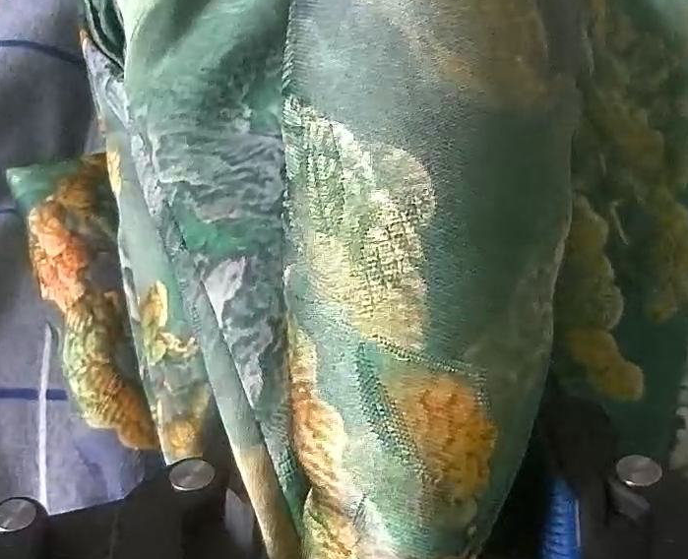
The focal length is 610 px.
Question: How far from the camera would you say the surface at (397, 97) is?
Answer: 69 mm.

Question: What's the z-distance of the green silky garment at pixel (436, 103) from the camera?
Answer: 68 mm.

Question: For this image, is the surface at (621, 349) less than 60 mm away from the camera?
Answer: No.

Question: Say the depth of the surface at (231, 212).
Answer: 97 mm.

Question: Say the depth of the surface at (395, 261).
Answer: 71 mm.

